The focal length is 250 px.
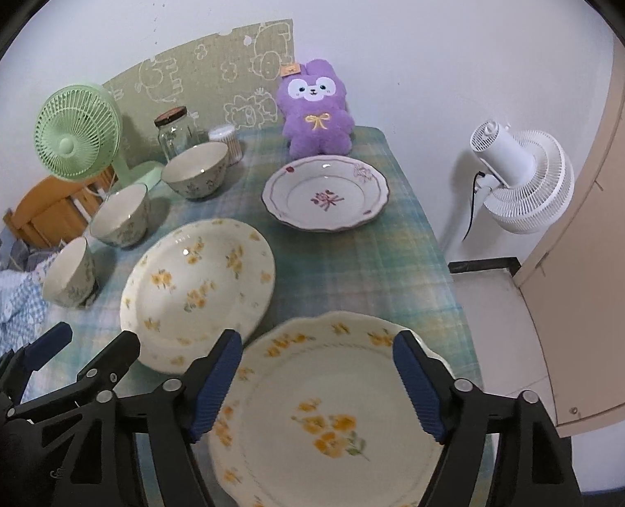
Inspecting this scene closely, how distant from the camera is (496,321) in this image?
917 millimetres

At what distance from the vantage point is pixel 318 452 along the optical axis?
0.165m

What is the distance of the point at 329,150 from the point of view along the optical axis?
1.456 ft

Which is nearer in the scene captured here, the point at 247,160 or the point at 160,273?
the point at 160,273

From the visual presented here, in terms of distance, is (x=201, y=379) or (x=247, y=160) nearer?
(x=201, y=379)

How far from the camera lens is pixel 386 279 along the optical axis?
0.280 meters

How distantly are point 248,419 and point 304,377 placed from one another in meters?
0.065

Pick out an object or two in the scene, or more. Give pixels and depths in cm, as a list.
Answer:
- white floor fan (524, 180): 40.7 cm

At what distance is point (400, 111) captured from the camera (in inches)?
20.37

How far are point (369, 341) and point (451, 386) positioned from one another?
150mm

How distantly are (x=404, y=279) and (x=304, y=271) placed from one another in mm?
116

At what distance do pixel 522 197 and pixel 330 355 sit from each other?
0.543m

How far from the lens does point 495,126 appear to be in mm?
382

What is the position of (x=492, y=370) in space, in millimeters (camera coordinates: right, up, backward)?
(766, -482, -787)

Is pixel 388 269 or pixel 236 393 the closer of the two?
pixel 236 393

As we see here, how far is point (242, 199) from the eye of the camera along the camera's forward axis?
39.6 centimetres

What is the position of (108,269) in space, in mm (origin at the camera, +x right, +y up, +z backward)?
(-351, -21, -332)

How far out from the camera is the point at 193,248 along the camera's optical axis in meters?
0.313
